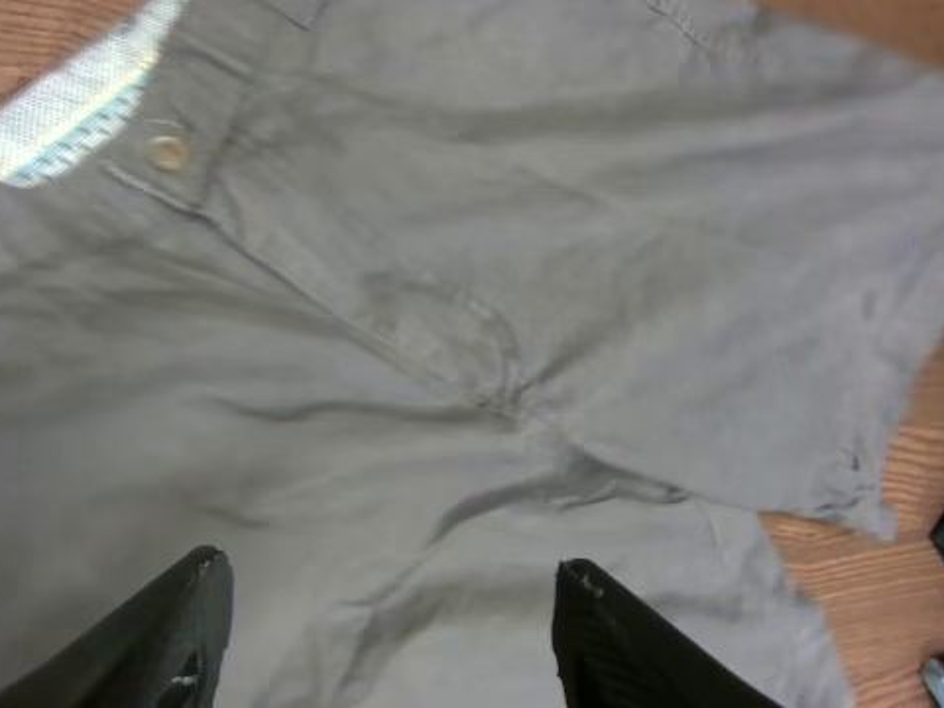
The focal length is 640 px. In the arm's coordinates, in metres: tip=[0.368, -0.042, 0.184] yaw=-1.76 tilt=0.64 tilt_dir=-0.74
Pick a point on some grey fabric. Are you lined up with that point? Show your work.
Grey fabric: pixel (541, 278)
Spot straight below the gripper: (230, 462)
Error right in the image ~ 0.156 m
Error up in the image ~ 0.093 m
Image right, in the arm's axes = (cos(yaw), sin(yaw)) = (cos(-1.76), sin(-1.76)) = (-0.188, -0.982)
Image up, in the arm's axes = (-sin(yaw), cos(yaw)) = (0.982, -0.188)
Move = error right * image right + error up * image up = 0.156 * (-0.188, -0.982) + 0.093 * (0.982, -0.188) = (0.062, -0.171) m
Target = tip + move = (0.368, -0.042) + (0.062, -0.171) = (0.430, -0.213) m
Distance to move = sqrt(0.062**2 + (-0.171)**2) = 0.182 m
Lined up (within 0.02 m)? 0.182 >= 0.02, so no
